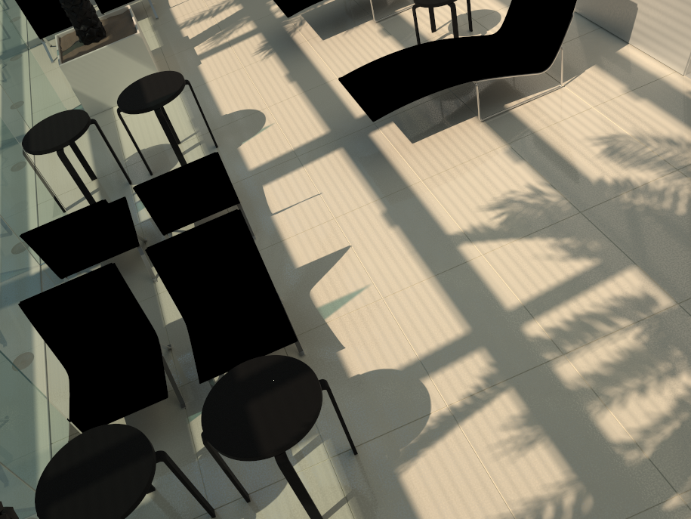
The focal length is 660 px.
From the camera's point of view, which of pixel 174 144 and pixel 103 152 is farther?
pixel 103 152

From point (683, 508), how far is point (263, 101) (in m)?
5.95

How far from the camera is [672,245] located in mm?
4676

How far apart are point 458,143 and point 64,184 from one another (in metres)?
4.25

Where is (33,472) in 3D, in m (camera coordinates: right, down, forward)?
(-1.98, 1.33, 4.00)

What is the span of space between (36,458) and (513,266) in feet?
11.5

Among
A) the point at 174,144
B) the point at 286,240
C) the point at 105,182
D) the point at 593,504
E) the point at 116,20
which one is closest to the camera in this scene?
the point at 593,504

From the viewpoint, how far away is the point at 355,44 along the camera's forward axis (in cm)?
812

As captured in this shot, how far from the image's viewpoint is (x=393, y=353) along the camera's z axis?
4536 mm

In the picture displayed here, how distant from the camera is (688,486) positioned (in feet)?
11.0

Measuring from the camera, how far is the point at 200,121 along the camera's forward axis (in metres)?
7.71

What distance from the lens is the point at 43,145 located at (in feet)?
21.0

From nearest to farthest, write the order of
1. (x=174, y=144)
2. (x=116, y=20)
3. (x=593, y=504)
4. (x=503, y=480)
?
(x=593, y=504), (x=503, y=480), (x=174, y=144), (x=116, y=20)

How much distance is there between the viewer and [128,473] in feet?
10.9

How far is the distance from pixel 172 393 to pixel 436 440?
6.60 feet

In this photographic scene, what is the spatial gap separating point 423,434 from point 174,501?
1.66 metres

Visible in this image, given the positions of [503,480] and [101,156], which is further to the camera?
[101,156]

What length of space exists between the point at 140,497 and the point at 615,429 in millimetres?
2683

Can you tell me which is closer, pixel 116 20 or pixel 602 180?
pixel 602 180

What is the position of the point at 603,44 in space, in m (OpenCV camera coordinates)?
(2.47, -2.00, 6.81)

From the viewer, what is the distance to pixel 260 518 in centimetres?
380

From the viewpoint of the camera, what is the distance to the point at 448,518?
3.52m

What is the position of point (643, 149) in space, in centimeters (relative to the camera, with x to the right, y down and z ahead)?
(238, -86, 552)
